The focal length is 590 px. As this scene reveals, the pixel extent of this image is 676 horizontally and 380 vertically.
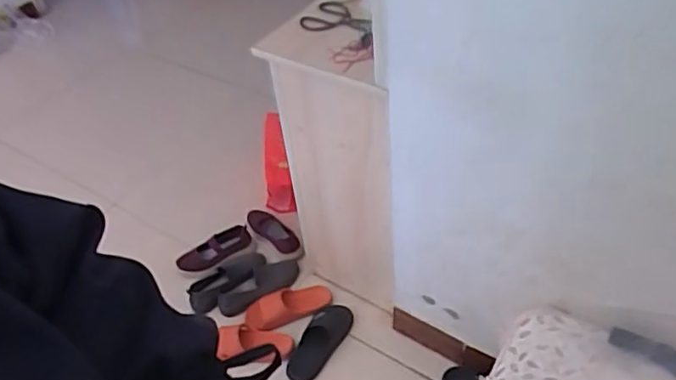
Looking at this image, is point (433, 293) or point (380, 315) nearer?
point (433, 293)

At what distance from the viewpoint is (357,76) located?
1189mm

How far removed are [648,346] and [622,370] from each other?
0.061m

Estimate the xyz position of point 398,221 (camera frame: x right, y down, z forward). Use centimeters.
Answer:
(14.3, 7.4, 138.6)

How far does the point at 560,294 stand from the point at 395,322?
1.816ft

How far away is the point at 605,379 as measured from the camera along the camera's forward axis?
40.53 inches

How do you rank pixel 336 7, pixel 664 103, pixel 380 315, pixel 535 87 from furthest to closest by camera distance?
1. pixel 380 315
2. pixel 336 7
3. pixel 535 87
4. pixel 664 103

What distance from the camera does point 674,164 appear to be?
0.892 metres

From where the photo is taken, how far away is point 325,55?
1.204m

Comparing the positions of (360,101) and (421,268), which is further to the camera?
(421,268)

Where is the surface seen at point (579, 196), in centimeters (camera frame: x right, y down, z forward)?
(41.4, 1.2, 101.0)

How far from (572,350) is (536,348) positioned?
6.4cm

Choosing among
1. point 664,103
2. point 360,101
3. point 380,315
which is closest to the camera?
point 664,103

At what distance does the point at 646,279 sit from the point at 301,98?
0.756 metres

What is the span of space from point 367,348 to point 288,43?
2.732 feet

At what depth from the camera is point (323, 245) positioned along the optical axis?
1.688m

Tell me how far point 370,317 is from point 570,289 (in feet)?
2.130

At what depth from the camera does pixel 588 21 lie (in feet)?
2.870

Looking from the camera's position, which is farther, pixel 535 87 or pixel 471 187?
pixel 471 187

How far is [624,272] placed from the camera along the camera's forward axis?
102.8 centimetres

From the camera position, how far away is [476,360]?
1.471 m

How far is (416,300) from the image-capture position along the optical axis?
149.7 centimetres

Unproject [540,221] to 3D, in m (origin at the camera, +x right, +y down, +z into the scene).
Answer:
(0.370, 0.057, 1.078)
